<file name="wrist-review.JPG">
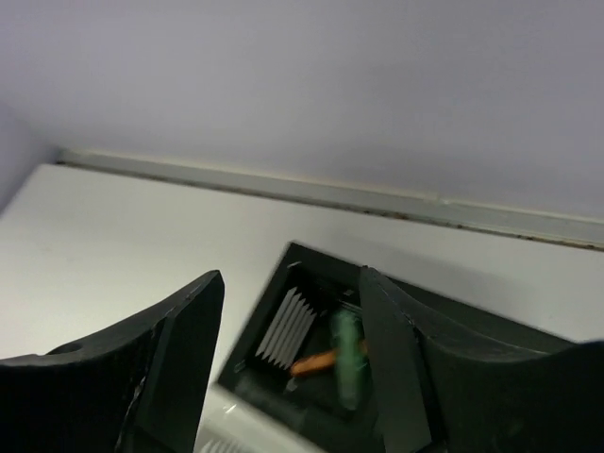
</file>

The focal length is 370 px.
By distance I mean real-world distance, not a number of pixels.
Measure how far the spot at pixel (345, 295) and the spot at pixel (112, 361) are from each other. 188 mm
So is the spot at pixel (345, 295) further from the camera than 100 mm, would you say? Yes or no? yes
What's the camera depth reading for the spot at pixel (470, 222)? Its depth is about 379 mm.
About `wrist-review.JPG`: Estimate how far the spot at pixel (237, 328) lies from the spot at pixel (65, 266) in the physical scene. Just about 259 mm.
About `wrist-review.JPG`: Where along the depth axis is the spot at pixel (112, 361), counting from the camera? Looks like 65 mm.
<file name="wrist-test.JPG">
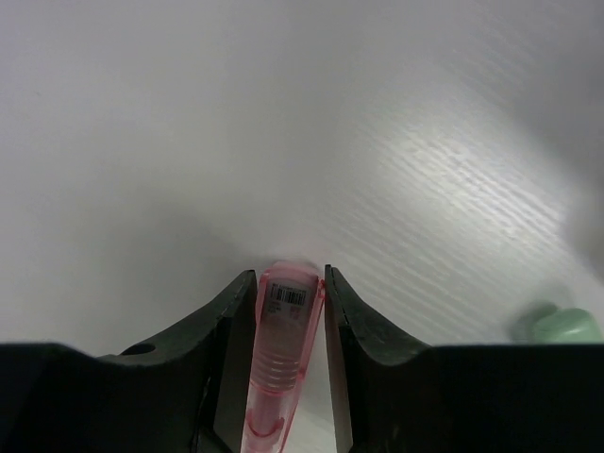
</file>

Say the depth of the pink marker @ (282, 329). About 142 mm.
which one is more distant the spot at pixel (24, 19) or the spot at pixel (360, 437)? The more distant is the spot at pixel (24, 19).
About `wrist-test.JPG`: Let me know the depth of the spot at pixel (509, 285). It's 159 mm away.
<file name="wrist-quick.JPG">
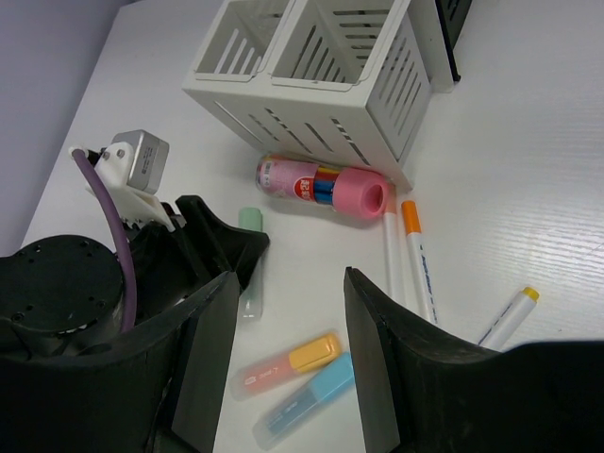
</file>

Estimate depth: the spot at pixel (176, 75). I'd estimate 575 mm.
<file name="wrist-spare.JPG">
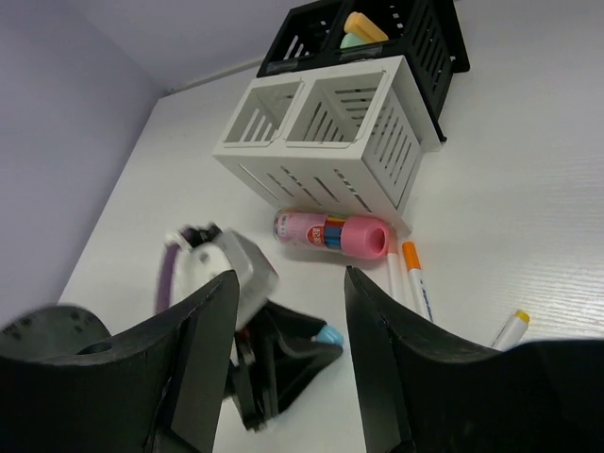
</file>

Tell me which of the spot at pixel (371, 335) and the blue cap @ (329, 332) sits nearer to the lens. That's the spot at pixel (371, 335).
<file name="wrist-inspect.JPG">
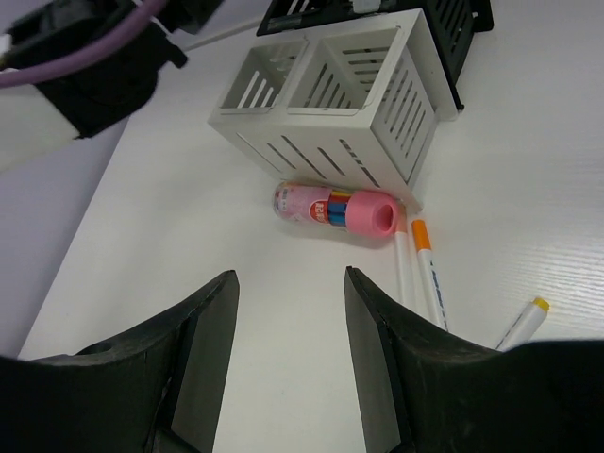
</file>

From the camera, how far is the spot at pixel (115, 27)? Roughly 197 mm from the viewpoint.
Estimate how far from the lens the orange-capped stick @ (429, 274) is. It's roughly 315 mm from the lens.
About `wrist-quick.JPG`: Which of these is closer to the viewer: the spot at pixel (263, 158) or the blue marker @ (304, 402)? The blue marker @ (304, 402) is in front.
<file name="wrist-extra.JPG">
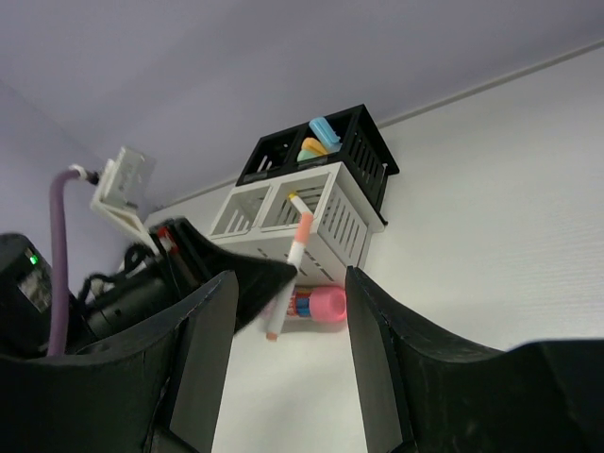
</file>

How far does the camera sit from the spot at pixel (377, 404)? The spot at pixel (377, 404) sits about 86 mm away.
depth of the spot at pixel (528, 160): Roughly 453 mm from the viewpoint.
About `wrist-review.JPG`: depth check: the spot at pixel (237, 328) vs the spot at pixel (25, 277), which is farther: The spot at pixel (25, 277) is further.
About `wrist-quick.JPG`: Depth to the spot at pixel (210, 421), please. It's roughly 104 mm from the lens.
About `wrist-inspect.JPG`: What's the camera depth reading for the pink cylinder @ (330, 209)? Its depth is about 359 mm.
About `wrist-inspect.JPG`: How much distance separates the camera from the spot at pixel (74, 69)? Maybe 196 mm.
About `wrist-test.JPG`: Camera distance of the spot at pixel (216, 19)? 153 mm from the camera.
